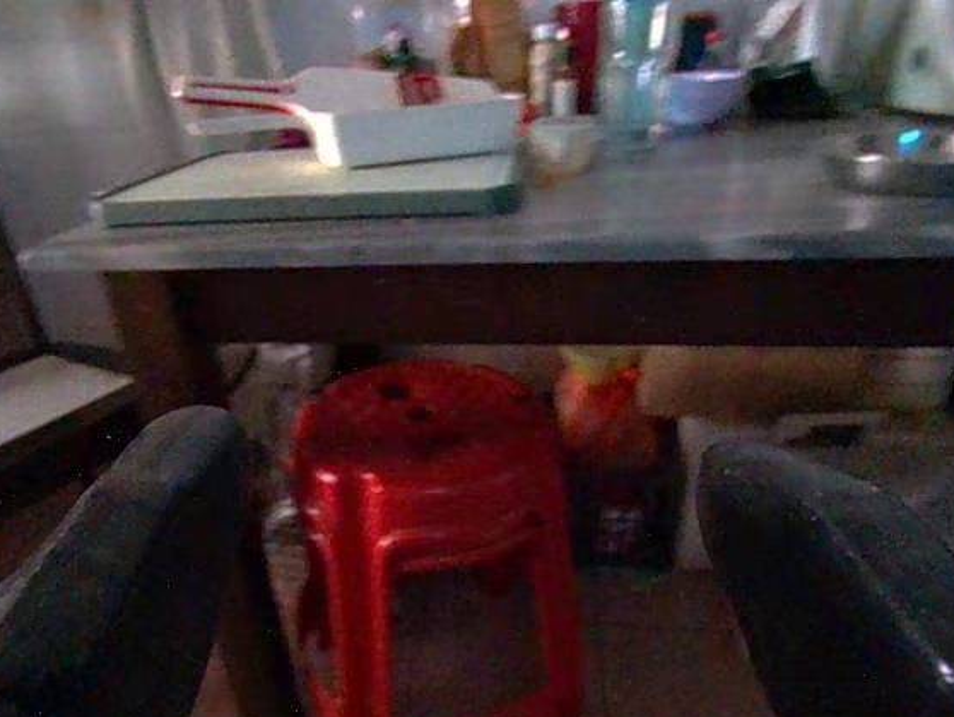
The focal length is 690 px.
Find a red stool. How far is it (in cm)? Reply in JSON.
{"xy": [428, 469], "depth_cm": 72.9}
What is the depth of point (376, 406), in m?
0.836
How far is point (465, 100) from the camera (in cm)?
71.5
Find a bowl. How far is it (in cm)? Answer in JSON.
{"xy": [701, 94], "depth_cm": 85.4}
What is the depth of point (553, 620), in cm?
84.7
